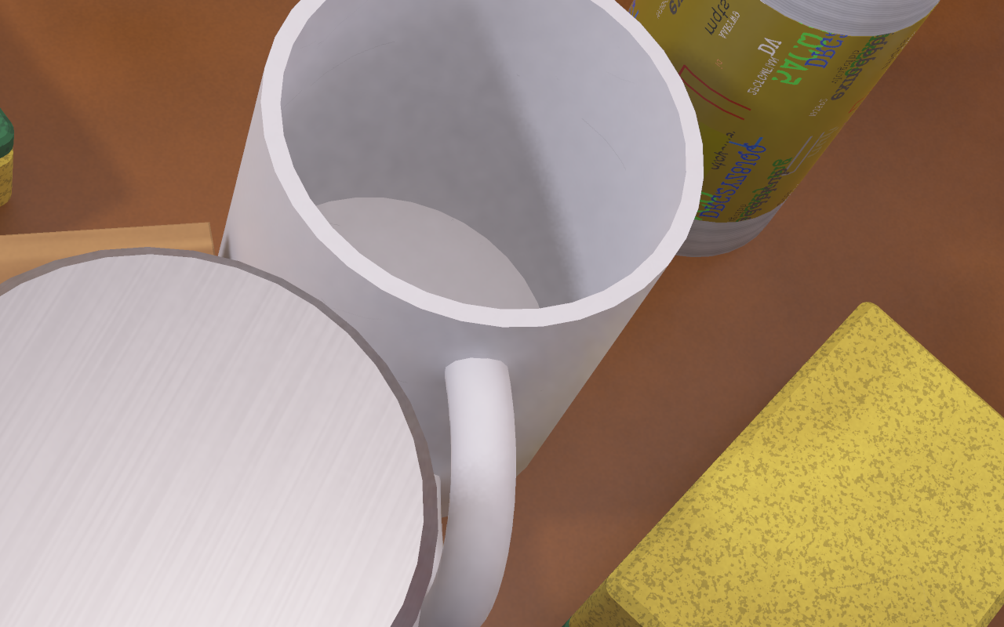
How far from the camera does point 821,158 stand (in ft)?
1.322

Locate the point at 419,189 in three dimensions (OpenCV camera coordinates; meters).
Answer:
(-0.017, -0.025, 0.360)

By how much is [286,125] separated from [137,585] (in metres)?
0.153

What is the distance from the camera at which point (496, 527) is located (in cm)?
26.6

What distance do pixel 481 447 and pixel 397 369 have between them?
2.3 centimetres

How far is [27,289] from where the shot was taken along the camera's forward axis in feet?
0.599

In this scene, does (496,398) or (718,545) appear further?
(718,545)

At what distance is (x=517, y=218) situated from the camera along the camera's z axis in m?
0.353

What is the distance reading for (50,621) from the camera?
168 millimetres

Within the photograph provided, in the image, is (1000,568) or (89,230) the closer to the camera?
(89,230)

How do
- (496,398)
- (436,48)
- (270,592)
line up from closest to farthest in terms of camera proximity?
(270,592)
(496,398)
(436,48)

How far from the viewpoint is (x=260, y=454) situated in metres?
0.181

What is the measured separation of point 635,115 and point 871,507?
0.279 feet

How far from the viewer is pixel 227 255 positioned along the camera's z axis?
30.8cm

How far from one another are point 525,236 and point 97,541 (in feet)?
0.627

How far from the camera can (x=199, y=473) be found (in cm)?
17.8

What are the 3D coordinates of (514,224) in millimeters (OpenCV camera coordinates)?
(3, -18, 355)

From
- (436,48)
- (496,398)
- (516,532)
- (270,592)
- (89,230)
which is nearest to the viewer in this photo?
(270,592)

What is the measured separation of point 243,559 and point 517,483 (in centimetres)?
17.3

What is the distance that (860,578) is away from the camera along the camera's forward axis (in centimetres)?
31.9

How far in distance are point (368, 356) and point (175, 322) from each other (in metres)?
0.020

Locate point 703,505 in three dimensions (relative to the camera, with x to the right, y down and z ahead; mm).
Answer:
(36, 34, 317)
